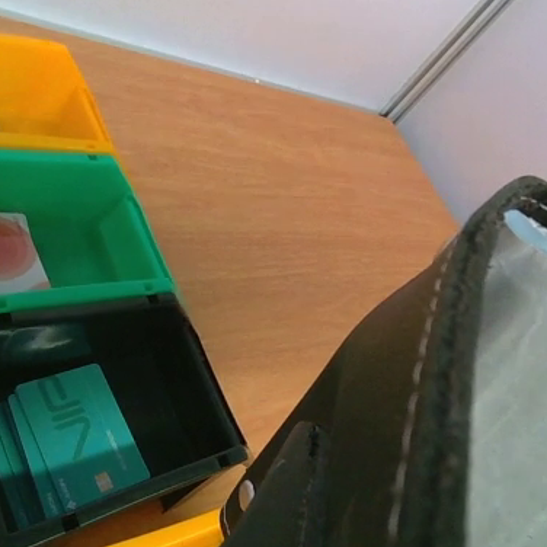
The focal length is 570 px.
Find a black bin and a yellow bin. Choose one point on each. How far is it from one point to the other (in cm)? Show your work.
Black bin: pixel (141, 341), depth ≈ 40.0 cm
Yellow bin: pixel (31, 79), depth ≈ 46.6 cm
Gap across the image ≈ 23.5 cm
Depth gap = 46.6 − 40.0 = 6.6 cm
Total distance = √(gap across the image² + depth gap²) = √(23.5² + 6.6²) = 24.4 cm
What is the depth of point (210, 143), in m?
0.64
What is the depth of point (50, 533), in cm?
25.4
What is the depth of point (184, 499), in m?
0.36
